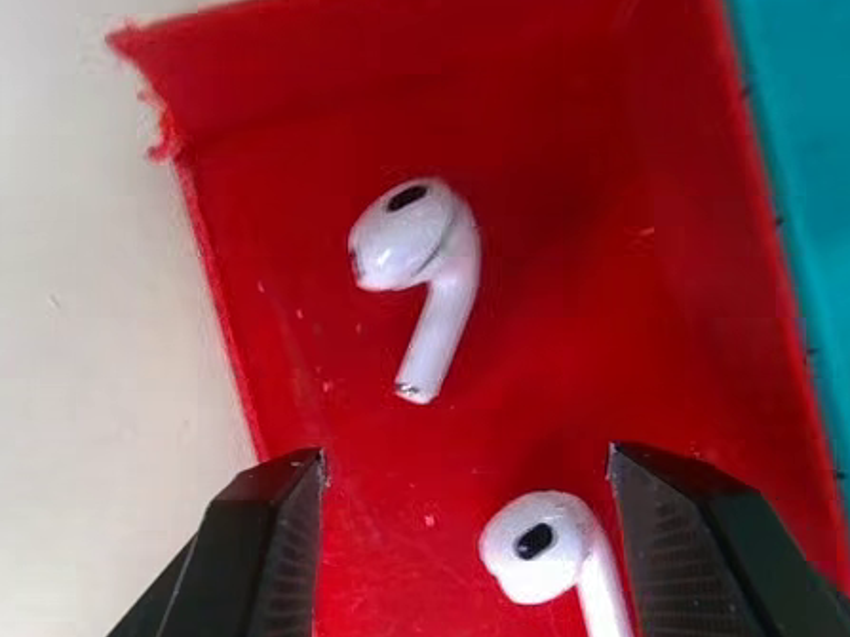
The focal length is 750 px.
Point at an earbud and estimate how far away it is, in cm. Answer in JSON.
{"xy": [417, 236], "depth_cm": 11.0}
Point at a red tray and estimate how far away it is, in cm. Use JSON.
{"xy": [561, 84], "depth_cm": 12.5}
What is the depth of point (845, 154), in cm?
12.5
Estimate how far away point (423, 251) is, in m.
0.11
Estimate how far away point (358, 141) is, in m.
0.12
